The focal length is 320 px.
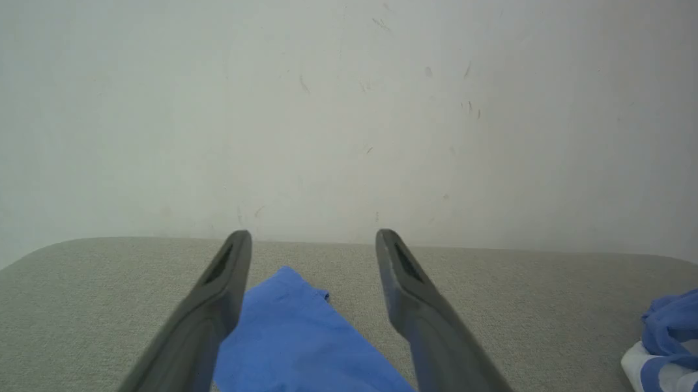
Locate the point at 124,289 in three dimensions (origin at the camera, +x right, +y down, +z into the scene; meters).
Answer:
(-0.250, 0.105, 0.339)

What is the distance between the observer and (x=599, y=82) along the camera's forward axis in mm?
559

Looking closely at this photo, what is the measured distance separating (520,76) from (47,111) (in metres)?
0.805

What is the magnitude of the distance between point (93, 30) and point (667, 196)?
3.514ft

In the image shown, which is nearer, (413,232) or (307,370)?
(307,370)

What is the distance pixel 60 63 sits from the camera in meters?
0.480

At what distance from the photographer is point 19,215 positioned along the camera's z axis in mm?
566

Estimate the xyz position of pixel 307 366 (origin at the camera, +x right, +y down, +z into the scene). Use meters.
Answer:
(-0.034, 0.139, 0.259)

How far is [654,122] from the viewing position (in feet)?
1.933

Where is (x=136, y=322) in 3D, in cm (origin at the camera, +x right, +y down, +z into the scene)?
(-20.3, 12.2, 29.3)

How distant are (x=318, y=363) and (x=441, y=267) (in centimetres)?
23.3

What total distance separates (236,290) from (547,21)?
24.76 inches

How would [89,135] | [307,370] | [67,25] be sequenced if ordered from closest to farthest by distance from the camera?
[307,370], [67,25], [89,135]

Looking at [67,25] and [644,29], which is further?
[644,29]

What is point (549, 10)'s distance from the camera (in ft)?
1.684

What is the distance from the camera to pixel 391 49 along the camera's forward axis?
1.702 feet

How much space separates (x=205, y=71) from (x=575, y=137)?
647mm

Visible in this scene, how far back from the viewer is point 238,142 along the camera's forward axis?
1.819ft

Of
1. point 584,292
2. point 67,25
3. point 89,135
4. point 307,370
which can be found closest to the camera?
point 307,370

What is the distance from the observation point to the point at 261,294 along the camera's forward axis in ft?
1.064

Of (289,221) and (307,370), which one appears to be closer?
(307,370)

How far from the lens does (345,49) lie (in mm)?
513

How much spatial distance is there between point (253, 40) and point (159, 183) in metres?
0.308
